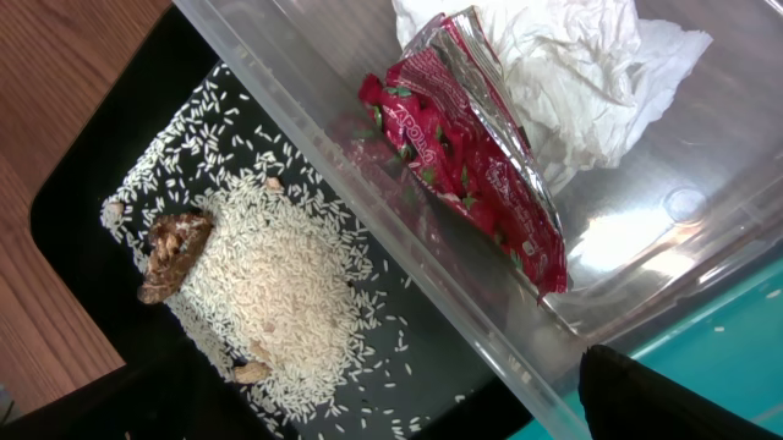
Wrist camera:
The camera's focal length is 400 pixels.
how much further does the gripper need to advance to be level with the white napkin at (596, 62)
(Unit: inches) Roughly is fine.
4 in

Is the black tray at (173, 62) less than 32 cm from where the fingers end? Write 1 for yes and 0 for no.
1

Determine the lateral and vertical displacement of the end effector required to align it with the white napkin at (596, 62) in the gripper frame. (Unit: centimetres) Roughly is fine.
9 cm to the right; 6 cm up

